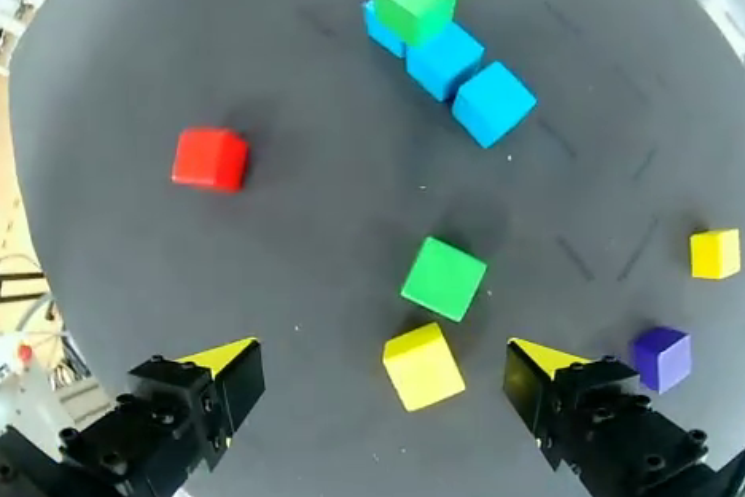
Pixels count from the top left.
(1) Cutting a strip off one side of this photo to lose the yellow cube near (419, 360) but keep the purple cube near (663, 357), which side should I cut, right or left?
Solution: left
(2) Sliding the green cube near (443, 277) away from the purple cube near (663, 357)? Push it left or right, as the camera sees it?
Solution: left
